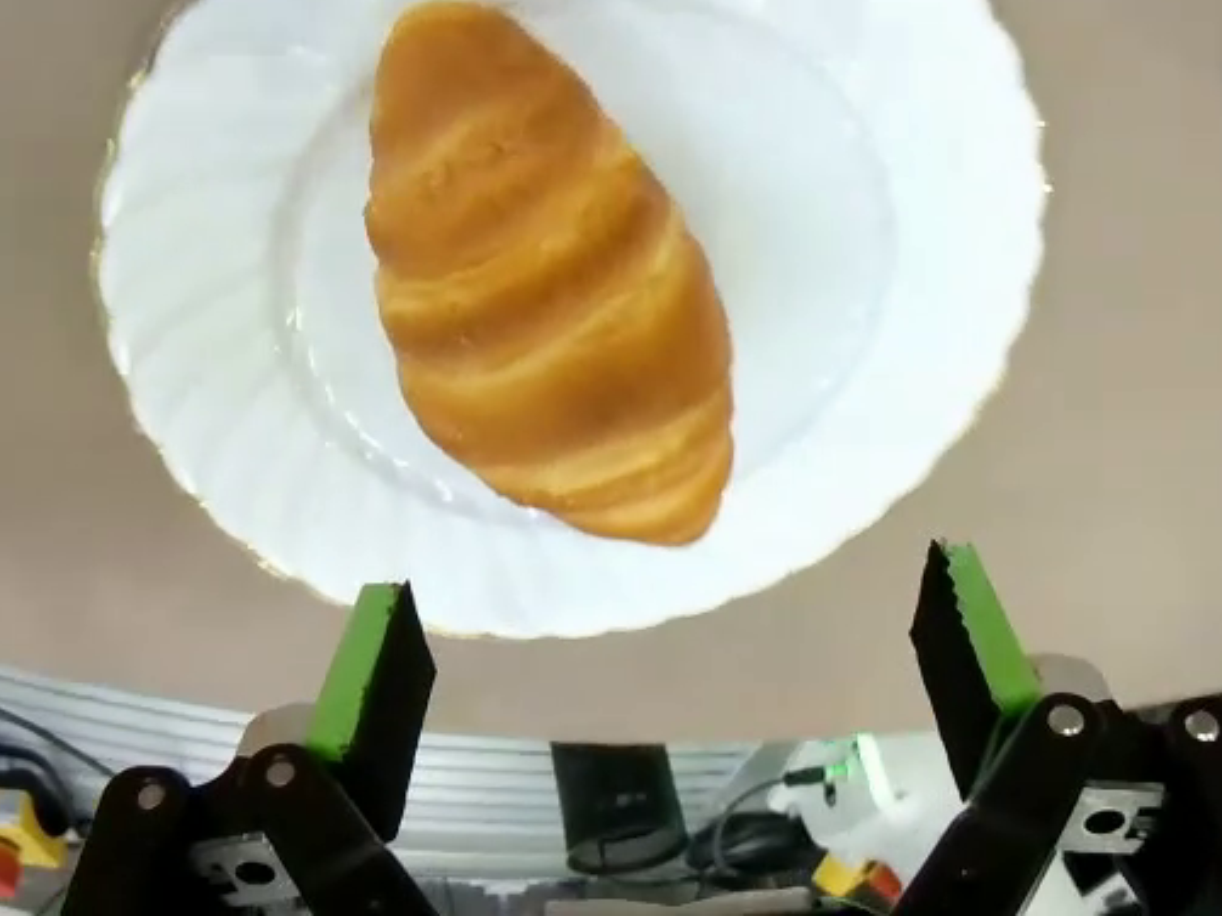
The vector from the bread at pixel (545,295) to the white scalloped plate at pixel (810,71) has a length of 7.4 centimeters.
